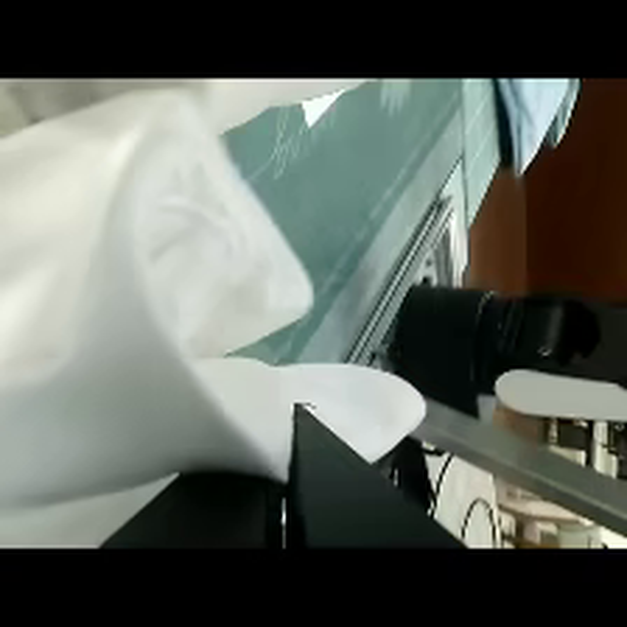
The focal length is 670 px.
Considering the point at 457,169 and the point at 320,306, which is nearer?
the point at 320,306

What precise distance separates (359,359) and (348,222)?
0.371ft

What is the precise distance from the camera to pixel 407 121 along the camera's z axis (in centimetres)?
60.0

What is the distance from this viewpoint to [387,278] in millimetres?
597

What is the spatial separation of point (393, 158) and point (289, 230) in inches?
7.40

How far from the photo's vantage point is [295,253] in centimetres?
44.3

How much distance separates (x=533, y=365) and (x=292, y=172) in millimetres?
260

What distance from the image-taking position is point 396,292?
2.006ft

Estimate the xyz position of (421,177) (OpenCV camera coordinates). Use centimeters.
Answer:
(12.4, -14.1, 64.8)

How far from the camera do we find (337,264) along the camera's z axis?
50.2 centimetres

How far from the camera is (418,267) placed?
0.656 metres

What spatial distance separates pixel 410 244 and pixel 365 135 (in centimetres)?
14.8

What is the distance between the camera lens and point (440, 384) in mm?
592

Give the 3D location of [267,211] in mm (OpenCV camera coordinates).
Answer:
(-15, -68, 405)

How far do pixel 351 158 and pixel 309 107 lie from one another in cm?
7.3

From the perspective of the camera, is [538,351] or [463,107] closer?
[538,351]

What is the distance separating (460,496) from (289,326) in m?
0.513

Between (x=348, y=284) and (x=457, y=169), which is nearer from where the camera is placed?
(x=348, y=284)

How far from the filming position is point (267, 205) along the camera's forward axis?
406 millimetres

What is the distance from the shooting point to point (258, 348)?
415mm

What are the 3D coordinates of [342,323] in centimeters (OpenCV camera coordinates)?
(3.9, -0.1, 52.2)
